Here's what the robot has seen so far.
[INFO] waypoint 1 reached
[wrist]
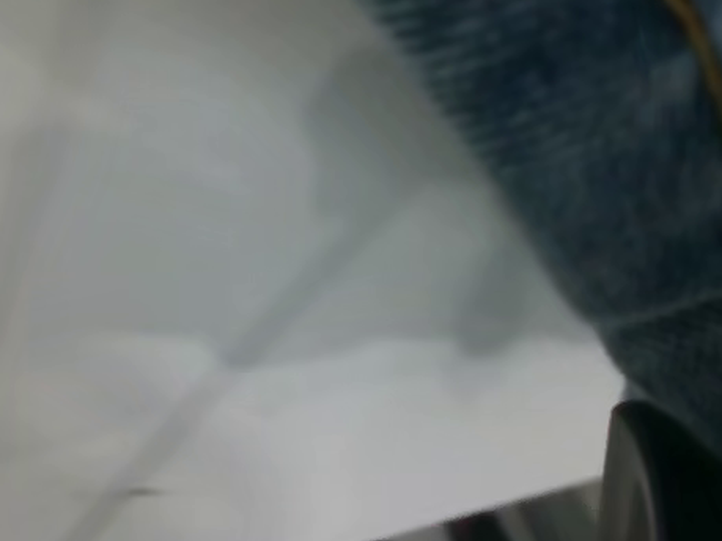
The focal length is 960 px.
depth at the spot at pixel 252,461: 156 millimetres
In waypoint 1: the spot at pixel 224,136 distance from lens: 112 millimetres
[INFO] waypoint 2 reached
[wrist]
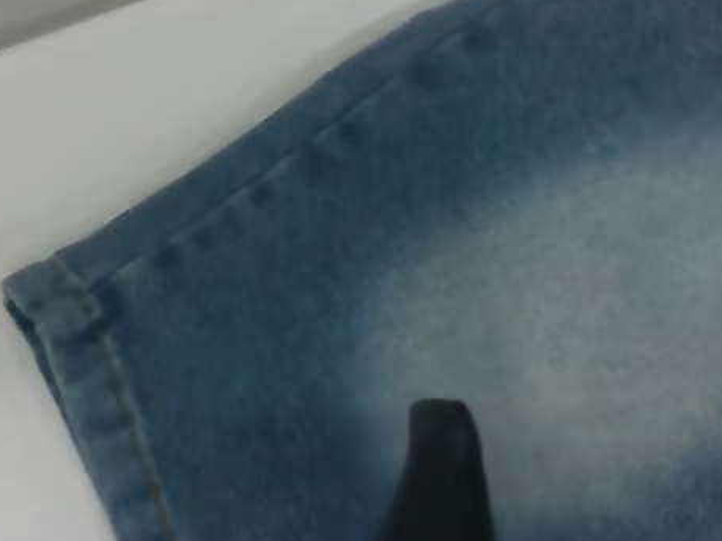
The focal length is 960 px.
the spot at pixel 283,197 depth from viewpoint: 316 millimetres
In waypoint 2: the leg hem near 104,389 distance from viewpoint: 297 millimetres
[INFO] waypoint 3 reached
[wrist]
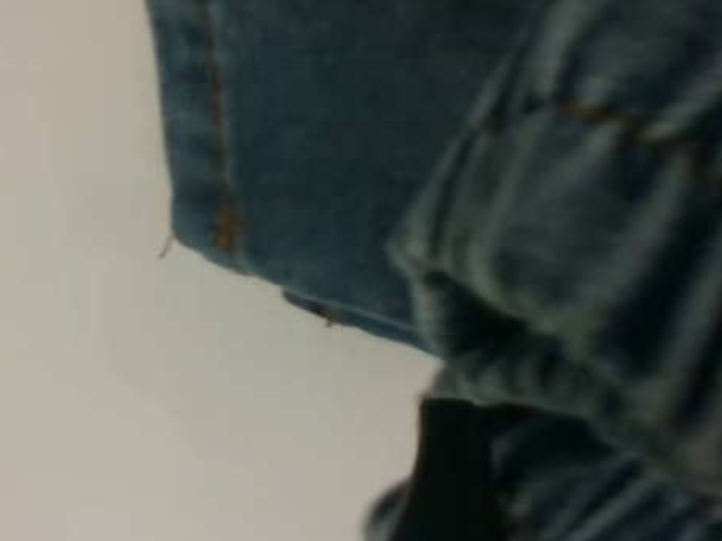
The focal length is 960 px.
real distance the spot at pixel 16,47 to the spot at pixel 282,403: 123 millimetres
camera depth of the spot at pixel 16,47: 240 millimetres
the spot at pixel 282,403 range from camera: 287 millimetres
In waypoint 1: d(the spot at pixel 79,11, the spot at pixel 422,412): 90 millimetres
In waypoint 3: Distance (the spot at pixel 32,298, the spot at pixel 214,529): 103 millimetres
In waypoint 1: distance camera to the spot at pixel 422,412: 161 millimetres
